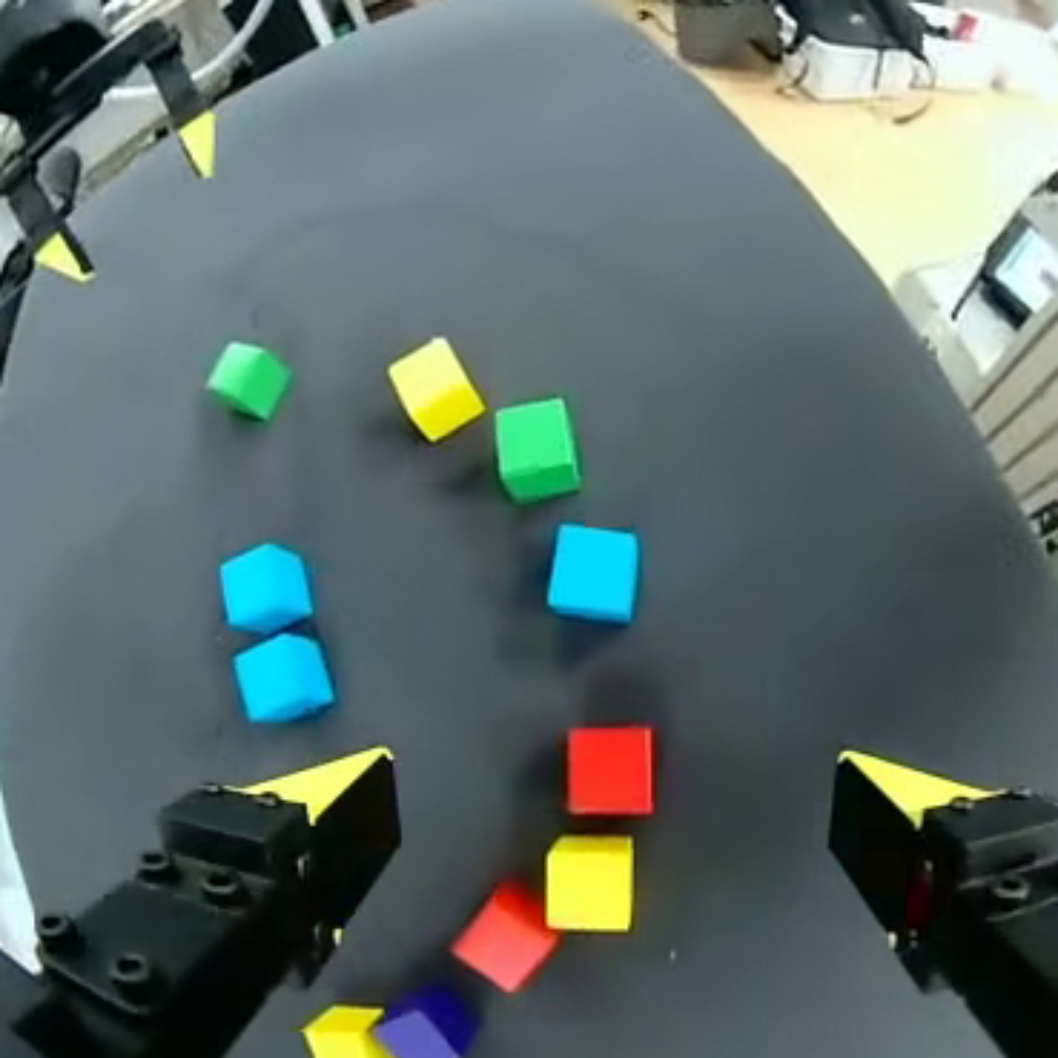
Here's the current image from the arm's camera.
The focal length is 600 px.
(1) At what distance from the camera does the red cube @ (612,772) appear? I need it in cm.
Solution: The red cube @ (612,772) sits about 20.4 cm away.
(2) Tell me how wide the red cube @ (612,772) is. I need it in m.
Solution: Approximately 0.031 m.
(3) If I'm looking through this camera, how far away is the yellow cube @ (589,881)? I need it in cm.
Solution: The yellow cube @ (589,881) sits about 19.3 cm away.
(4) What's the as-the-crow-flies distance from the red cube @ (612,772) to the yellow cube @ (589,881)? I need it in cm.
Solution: The distance is about 4.3 cm.
